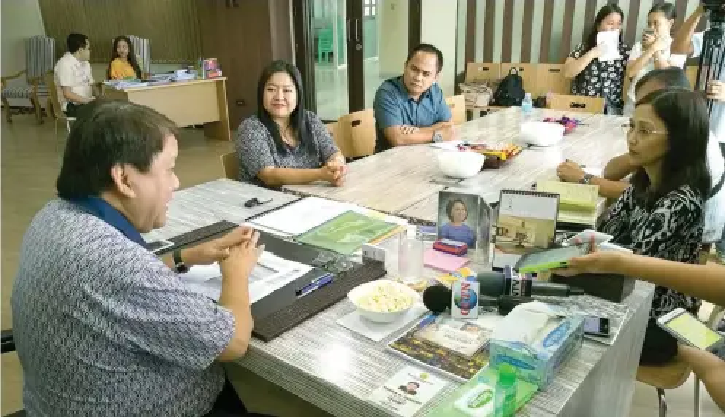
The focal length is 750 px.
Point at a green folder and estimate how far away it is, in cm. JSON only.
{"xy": [346, 232], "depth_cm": 193.1}
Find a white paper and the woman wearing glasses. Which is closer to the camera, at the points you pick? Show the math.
White paper: at (258, 277), depth ≈ 170.0 cm
Woman wearing glasses: at (665, 197), depth ≈ 187.5 cm
Comparison: 170.0 < 187.5
Closer: white paper
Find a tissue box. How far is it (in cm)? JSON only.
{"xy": [540, 352], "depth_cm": 133.7}
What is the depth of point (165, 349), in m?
1.365
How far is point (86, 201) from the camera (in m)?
1.426
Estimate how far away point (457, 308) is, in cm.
153.2
